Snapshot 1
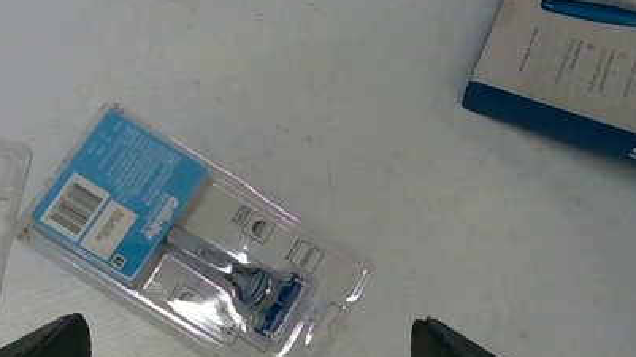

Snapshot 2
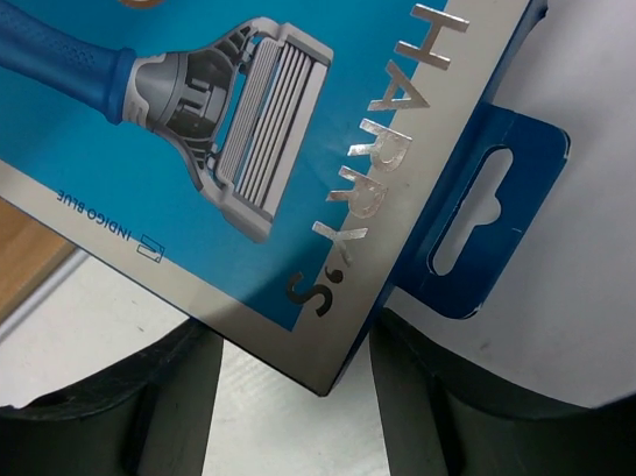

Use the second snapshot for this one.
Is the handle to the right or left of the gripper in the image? Left.
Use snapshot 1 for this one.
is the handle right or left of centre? Right.
